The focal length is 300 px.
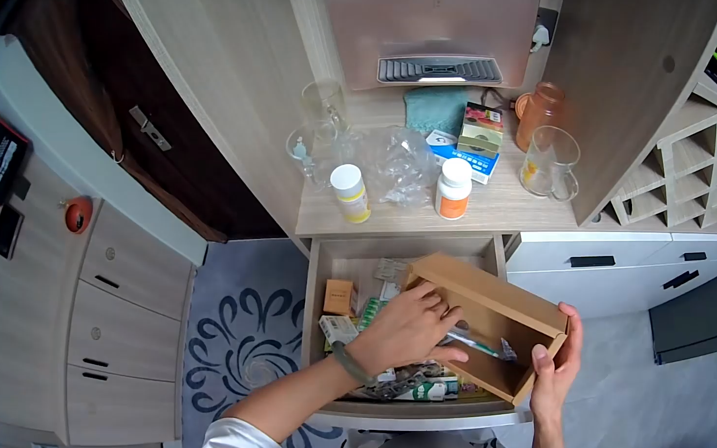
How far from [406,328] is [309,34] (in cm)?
56.7

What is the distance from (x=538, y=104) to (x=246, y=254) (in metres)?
1.73

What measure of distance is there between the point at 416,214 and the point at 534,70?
430mm

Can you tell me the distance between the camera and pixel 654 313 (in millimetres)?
1046

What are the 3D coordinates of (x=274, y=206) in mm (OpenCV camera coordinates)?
(-132, -28, 459)

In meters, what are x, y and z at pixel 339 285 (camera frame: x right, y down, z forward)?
(-0.036, 0.112, 0.546)

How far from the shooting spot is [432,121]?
22.58 inches

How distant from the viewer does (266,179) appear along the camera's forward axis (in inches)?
16.66

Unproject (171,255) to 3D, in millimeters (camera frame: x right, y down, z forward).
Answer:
(-1103, 155, 1512)

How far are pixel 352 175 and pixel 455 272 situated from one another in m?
0.19

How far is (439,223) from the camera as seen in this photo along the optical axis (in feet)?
1.57

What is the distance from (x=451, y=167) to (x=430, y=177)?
85mm

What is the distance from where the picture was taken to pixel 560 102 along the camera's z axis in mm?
402

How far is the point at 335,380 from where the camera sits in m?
0.29

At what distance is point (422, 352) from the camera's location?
324 millimetres

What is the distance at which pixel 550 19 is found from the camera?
0.39 m

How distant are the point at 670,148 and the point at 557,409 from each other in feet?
1.23

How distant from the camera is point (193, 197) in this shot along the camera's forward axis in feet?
4.51
